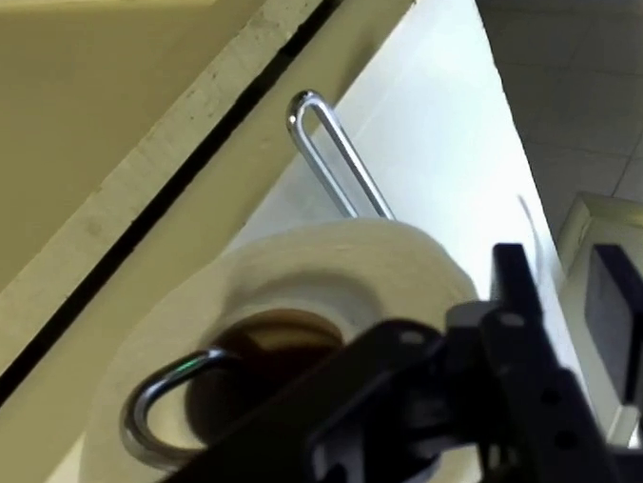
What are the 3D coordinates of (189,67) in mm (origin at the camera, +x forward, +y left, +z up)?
(328, 59, 80)

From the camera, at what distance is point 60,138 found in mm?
345

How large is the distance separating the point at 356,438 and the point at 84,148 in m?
0.26

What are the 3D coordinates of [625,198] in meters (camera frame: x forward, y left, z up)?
(0.587, -0.269, 0.038)

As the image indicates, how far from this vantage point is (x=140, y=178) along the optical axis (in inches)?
11.97

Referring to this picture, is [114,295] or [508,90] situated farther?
[508,90]

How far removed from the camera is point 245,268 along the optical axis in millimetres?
213

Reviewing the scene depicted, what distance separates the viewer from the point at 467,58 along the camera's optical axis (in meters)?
0.38

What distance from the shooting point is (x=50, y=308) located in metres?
0.29

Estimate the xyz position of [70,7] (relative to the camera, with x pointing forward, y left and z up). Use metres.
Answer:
(0.475, 0.159, 0.152)

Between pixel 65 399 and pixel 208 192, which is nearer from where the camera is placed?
pixel 65 399

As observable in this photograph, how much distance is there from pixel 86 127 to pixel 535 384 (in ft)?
0.94

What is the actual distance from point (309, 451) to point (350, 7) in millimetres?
301

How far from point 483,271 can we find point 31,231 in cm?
25.5

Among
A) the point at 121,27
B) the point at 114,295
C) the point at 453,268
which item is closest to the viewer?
the point at 453,268

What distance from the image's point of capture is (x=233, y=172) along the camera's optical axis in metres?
0.31

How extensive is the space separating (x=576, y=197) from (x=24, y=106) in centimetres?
44.1

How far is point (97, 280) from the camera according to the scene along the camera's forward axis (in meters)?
0.30

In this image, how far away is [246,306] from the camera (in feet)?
0.66

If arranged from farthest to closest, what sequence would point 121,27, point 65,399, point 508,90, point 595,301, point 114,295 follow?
1. point 508,90
2. point 121,27
3. point 114,295
4. point 65,399
5. point 595,301

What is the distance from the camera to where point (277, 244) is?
8.47 inches

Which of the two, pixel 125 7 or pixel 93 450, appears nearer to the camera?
pixel 93 450

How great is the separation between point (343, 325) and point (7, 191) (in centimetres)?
21.2
